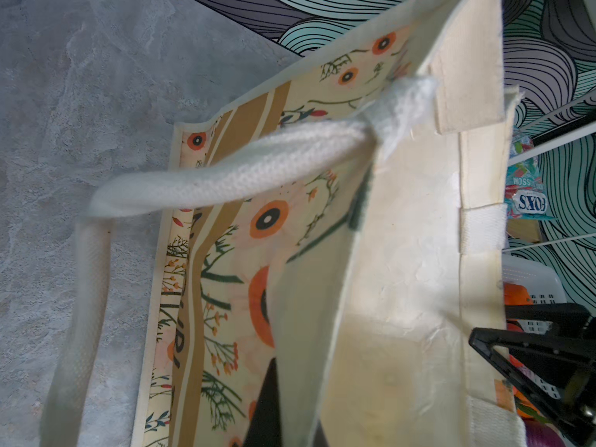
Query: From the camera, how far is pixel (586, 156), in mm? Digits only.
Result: 695
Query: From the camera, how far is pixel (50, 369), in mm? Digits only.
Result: 243
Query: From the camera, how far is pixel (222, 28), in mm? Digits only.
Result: 452
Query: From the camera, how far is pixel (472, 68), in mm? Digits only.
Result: 148
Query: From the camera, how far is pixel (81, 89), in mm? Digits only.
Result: 318
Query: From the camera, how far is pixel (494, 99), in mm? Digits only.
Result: 162
